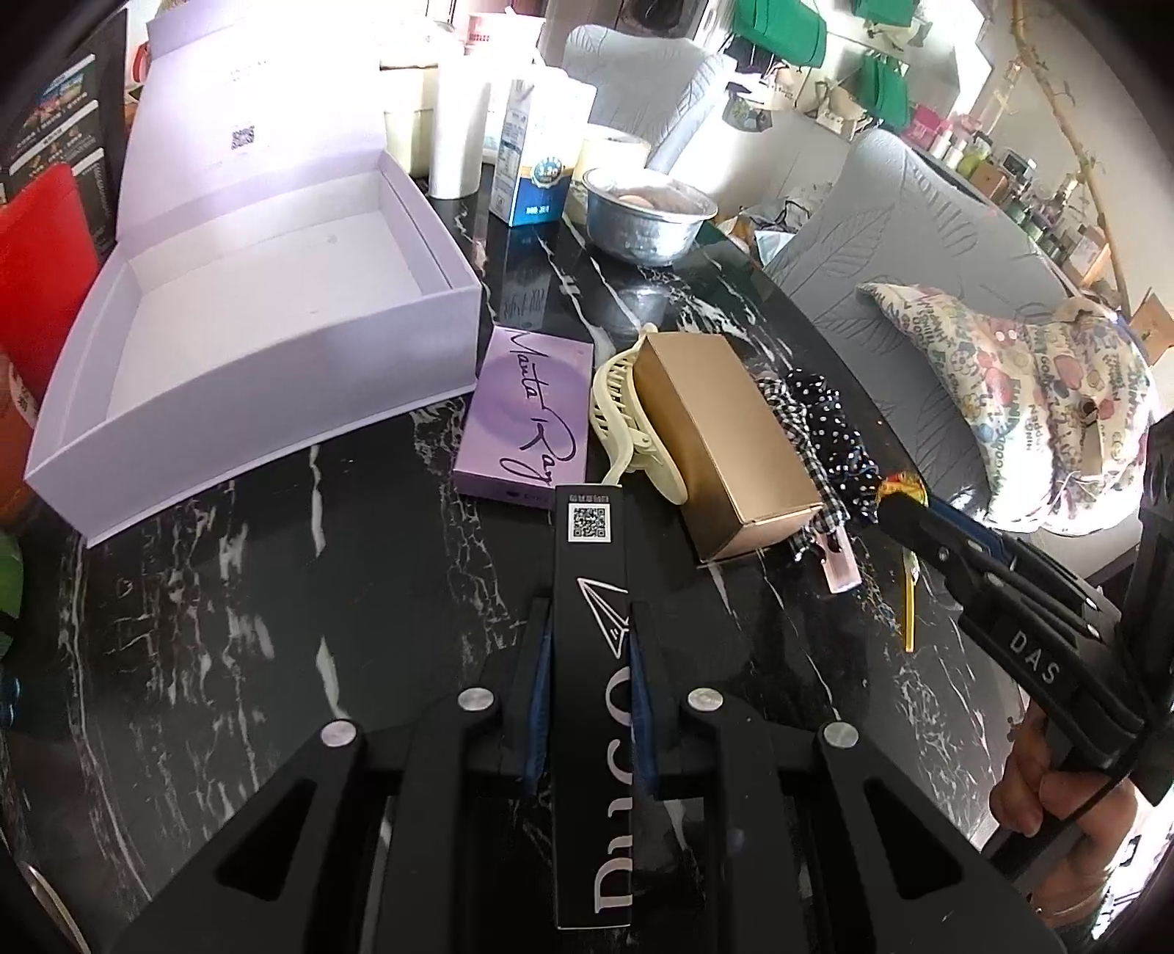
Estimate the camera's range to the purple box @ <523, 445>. Roughly 6.8 inches from the viewpoint.
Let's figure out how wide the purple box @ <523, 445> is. My estimate is 1.9 inches.
